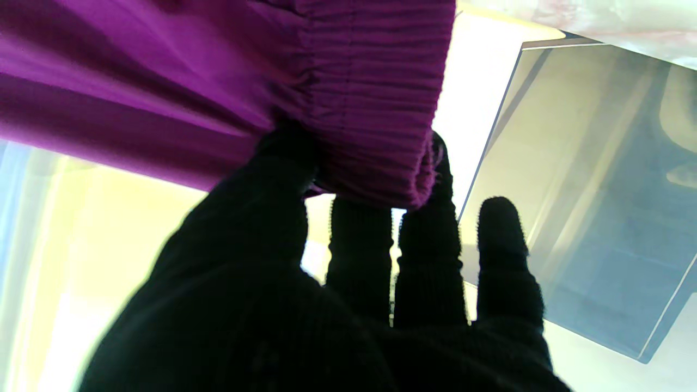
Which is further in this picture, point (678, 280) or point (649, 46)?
point (678, 280)

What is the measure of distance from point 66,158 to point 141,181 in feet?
0.395

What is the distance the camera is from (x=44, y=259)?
48.0 cm

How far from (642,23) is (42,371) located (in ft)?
3.246

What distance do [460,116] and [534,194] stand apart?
0.156m

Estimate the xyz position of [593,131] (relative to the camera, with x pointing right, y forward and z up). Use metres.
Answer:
(0.330, 0.401, 0.082)

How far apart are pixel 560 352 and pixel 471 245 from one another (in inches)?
8.58

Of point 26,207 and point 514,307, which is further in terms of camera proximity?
point 26,207

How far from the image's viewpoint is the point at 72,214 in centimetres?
47.7

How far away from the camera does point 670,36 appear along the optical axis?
0.310 metres

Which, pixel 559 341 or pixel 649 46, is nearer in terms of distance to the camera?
pixel 649 46

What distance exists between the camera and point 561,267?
1.440 feet

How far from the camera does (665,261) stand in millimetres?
404

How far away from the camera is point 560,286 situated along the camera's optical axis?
444 millimetres

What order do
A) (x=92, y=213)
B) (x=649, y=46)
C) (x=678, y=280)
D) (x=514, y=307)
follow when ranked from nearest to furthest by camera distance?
(x=514, y=307), (x=649, y=46), (x=678, y=280), (x=92, y=213)

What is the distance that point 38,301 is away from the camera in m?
0.489

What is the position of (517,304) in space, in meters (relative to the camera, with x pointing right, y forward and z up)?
(0.061, 0.108, -0.041)

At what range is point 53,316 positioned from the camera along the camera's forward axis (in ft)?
1.617

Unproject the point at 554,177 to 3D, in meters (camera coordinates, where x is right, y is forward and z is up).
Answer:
(0.289, 0.422, 0.020)

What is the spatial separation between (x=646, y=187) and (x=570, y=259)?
0.136 m

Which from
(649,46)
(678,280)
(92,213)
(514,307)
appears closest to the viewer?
(514,307)

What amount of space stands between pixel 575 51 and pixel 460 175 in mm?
215

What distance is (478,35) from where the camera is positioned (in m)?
0.413
